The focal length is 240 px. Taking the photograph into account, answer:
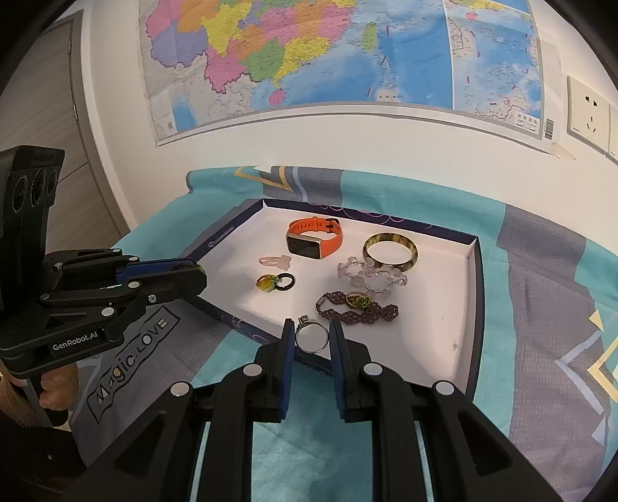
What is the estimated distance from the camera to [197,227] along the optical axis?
0.367 meters

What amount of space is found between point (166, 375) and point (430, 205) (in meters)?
0.375

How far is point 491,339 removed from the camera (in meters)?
0.155

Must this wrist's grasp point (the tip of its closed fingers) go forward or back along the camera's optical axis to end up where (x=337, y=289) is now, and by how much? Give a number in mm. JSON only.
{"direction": "forward", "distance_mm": 96}

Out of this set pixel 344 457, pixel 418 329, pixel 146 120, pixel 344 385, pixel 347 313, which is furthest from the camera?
pixel 146 120

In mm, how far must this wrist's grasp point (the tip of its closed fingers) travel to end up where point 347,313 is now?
78

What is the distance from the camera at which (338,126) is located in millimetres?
314

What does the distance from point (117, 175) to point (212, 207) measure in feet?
3.625

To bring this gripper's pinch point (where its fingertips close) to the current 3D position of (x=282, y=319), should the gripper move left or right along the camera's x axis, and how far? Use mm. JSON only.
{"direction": "left", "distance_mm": 26}

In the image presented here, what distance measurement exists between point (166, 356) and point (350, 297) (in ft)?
0.612

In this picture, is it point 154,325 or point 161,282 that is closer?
point 161,282

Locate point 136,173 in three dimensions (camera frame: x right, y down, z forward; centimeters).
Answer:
(-75.7, -40.8, 77.0)

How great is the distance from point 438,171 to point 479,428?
0.325 metres

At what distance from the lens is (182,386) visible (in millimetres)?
65

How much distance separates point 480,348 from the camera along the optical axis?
0.125m

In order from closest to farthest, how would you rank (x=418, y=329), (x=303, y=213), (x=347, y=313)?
(x=418, y=329), (x=347, y=313), (x=303, y=213)

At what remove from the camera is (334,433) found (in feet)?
0.424

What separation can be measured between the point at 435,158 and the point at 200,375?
0.374 metres

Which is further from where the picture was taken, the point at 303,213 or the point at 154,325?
the point at 303,213

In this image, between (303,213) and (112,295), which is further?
(303,213)

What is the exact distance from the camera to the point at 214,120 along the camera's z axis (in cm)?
41.3

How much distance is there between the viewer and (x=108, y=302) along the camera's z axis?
87 mm

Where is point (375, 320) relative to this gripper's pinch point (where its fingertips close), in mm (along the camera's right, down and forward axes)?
(54, 9, 62)

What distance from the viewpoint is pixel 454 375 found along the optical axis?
0.465ft

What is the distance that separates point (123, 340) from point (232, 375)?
0.216ft

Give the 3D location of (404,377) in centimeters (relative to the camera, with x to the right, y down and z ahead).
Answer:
(7.0, 8.1, 15.1)

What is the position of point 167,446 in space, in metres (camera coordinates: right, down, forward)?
(-0.037, 0.047, 0.040)
